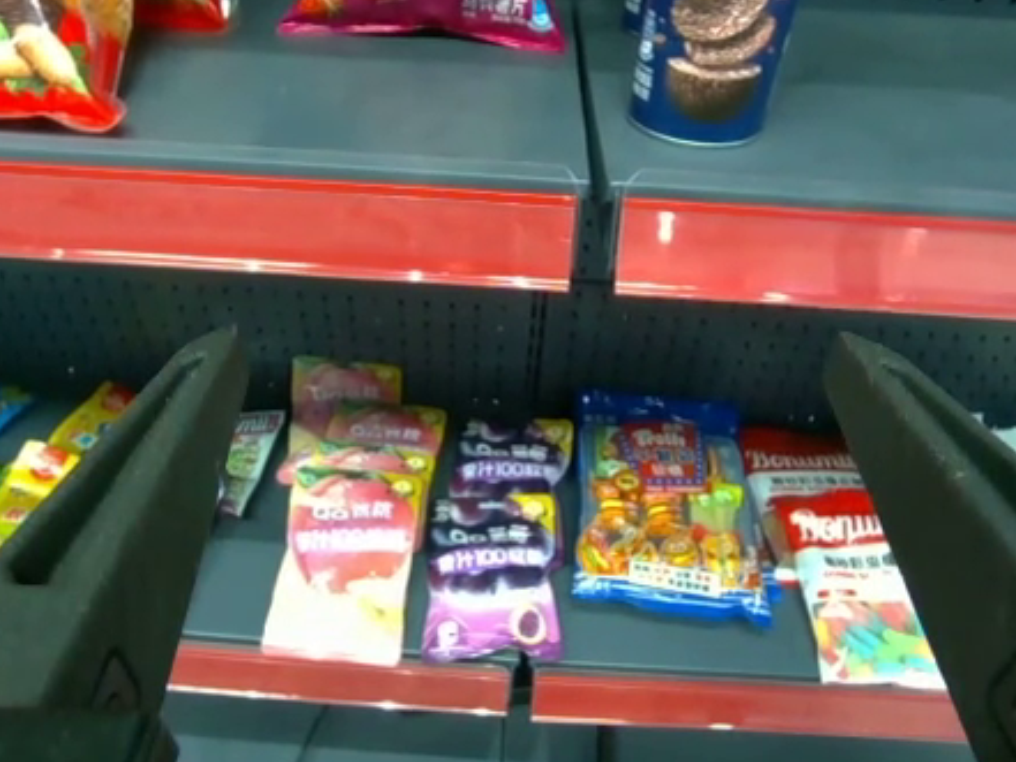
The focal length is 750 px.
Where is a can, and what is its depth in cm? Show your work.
Pixel: (719, 5)
Opposite edges: (641, 36), (780, 59)
Size in pixels = sqrt((780 - 641)**2 + (59 - 36)**2) = 141 px
True size ~ 6.1 cm
Depth = focal length * true size / size in pixels = 750 * 6.1 / 141 = 32.4 cm
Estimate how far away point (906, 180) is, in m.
0.313
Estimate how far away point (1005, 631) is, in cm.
8.5
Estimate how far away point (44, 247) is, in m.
0.322
